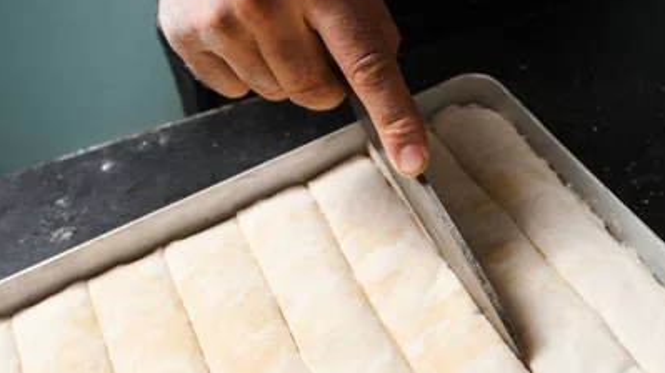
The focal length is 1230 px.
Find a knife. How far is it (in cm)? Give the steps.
Position in the image: (439, 230)
Endpoints: (349, 87), (522, 357)
Apparent size = sqrt((522 - 349)^2 + (357 - 87)^2) = 321 px
Actual size ≈ 15.3 cm
Distance = focal length * actual size / apparent size = 1230 * 15.3 / 321 = 58.6 cm
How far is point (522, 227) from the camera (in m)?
0.615
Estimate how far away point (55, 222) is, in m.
0.713
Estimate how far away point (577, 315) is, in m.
0.571
